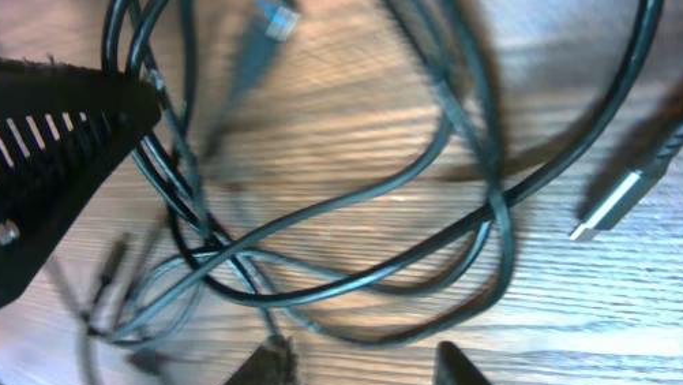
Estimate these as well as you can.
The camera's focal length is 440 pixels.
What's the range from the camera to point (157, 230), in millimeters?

265

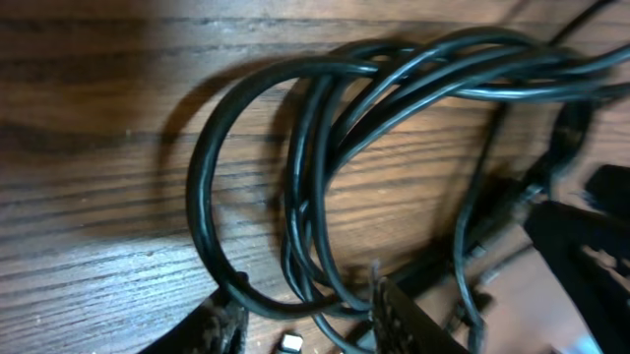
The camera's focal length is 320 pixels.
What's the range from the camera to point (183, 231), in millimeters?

95

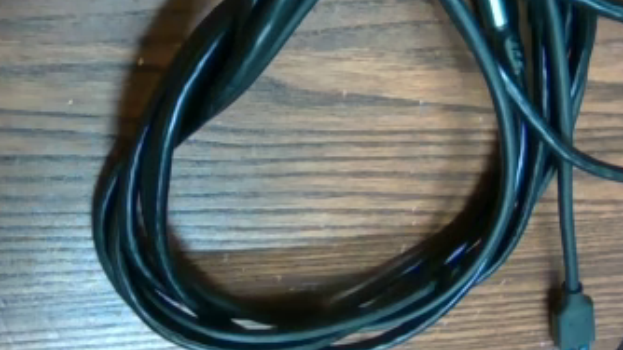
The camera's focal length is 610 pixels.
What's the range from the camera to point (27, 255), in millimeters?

156

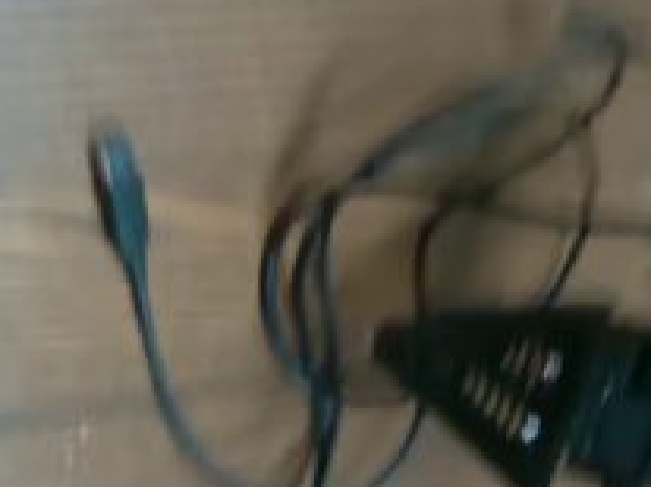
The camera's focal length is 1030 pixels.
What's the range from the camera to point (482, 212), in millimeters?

491

